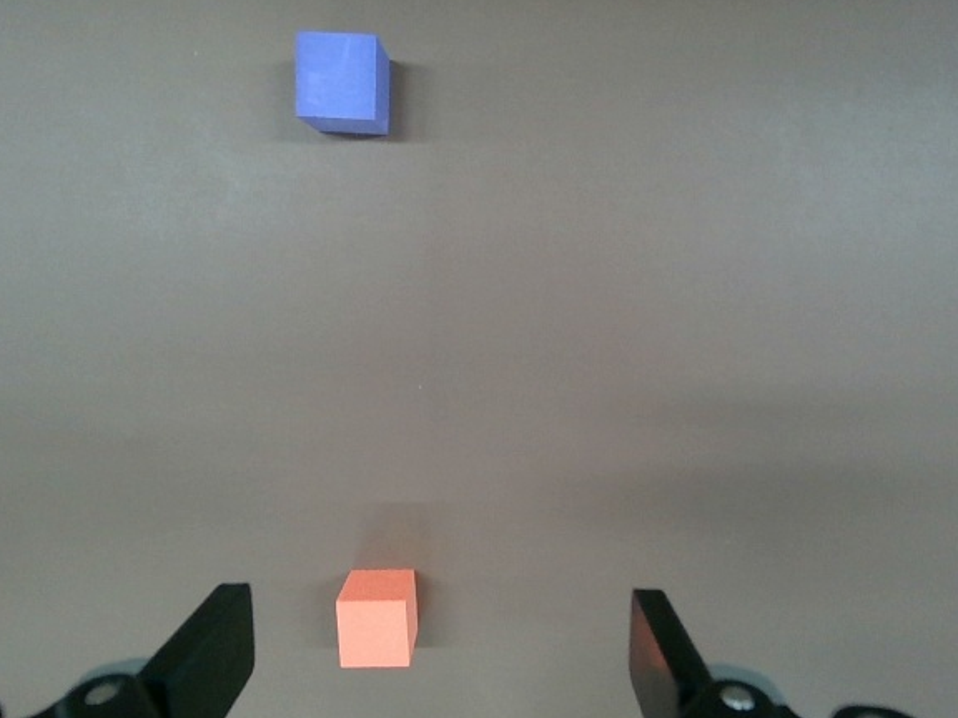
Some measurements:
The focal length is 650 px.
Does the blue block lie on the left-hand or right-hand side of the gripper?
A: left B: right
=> A
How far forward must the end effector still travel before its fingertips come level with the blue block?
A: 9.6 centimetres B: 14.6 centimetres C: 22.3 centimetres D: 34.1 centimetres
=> D
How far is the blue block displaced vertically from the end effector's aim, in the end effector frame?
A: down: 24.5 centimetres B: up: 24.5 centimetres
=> B
